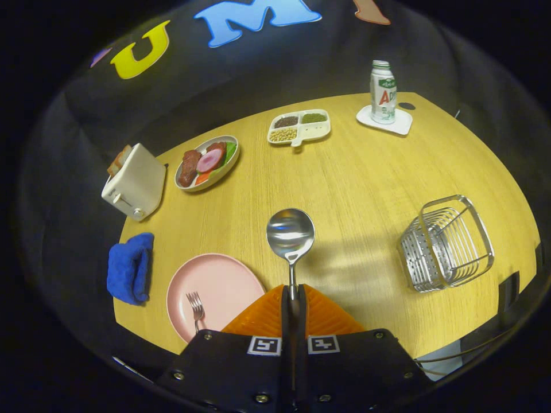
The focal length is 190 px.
Operator: Out of the bottle at (383, 92) and the divided dish at (298, 125), which one is the farther away?
Robot: divided dish
Operator: What is the depth value of the spoon at (291, 235)? Measure in mm.
Robot: 143
Operator: which one is more distant the coaster at (403, 124) or the fork at (196, 307)
Robot: coaster
Operator: Tell me: the food plate at (206, 163) or the wooden table at (359, 184), which is nearer the camera?
Robot: wooden table
Operator: What's the distance between the bottle at (383, 92) and the food plate at (206, 163)? Measure in mm.
Robot: 447
